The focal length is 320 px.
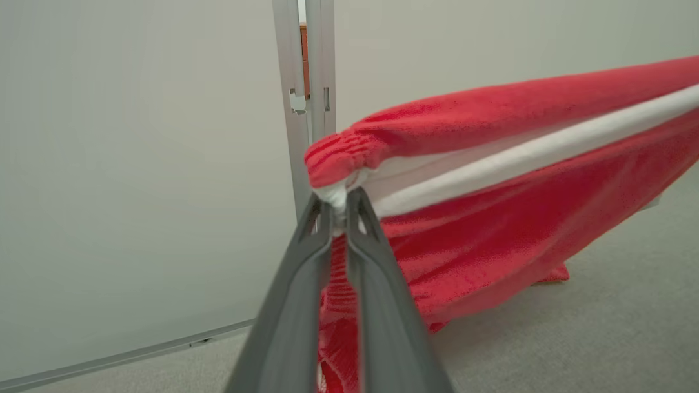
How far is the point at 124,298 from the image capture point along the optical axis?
19.16 inches

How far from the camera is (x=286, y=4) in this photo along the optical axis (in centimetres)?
38.7

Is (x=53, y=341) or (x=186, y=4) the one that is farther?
(x=53, y=341)

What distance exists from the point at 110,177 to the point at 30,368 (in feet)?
1.272

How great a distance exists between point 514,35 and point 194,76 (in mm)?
498

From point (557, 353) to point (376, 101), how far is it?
0.370m

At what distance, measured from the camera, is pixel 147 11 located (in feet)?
1.116

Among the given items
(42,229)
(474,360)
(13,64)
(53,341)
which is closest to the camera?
(474,360)

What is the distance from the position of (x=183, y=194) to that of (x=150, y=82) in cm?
15.9

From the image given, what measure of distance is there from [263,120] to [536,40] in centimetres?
47.3

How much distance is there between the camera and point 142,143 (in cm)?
39.8

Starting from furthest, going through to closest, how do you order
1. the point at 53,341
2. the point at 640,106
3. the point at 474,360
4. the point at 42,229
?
the point at 53,341, the point at 42,229, the point at 474,360, the point at 640,106

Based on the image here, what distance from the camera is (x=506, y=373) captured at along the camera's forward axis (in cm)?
25.1

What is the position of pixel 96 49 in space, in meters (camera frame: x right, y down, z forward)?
(-0.298, -0.174, 0.338)

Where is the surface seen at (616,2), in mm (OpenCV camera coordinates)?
(478, -347, 555)

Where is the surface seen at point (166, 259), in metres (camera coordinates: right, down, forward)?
(-0.286, 0.100, 0.482)

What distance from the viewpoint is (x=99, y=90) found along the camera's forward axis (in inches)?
14.02

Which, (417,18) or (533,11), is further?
(533,11)

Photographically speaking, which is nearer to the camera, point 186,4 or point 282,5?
point 186,4

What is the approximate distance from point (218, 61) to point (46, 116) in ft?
0.720

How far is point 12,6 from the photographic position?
0.964 feet

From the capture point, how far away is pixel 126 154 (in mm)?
397

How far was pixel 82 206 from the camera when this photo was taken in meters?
0.405
